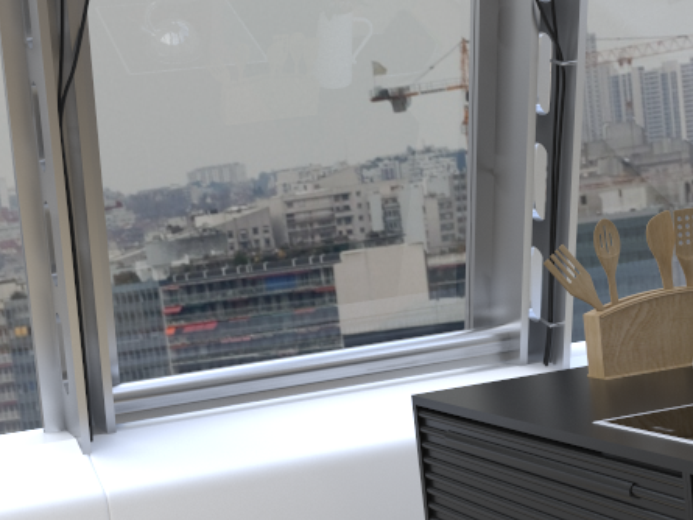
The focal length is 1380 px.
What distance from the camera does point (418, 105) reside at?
384cm

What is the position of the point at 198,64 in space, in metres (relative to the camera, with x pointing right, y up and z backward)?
(-0.38, 0.50, -3.58)

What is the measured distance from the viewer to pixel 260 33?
362 centimetres

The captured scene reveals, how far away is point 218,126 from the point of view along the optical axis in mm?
3650

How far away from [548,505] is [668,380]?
435 millimetres

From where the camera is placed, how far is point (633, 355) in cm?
267

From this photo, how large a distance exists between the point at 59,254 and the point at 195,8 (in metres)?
0.73

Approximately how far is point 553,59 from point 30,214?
141 cm

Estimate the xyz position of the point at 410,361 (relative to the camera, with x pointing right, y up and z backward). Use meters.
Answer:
(0.18, -0.29, -3.89)

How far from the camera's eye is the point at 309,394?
12.6 ft

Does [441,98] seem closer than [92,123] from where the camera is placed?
No

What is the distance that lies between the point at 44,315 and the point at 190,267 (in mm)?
417

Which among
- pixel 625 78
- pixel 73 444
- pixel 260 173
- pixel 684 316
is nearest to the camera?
pixel 684 316

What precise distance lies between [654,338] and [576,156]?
1.10 m

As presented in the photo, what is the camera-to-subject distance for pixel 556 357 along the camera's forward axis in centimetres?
390

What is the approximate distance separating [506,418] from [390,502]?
121cm

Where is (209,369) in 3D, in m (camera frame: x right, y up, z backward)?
(-0.37, -0.30, -3.72)

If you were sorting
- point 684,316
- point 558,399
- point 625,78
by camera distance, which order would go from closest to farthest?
point 558,399 → point 684,316 → point 625,78

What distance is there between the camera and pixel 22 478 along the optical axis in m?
3.31

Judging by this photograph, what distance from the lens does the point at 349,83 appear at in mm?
3746

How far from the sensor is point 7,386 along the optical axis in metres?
3.64

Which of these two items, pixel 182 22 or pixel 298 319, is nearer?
pixel 182 22
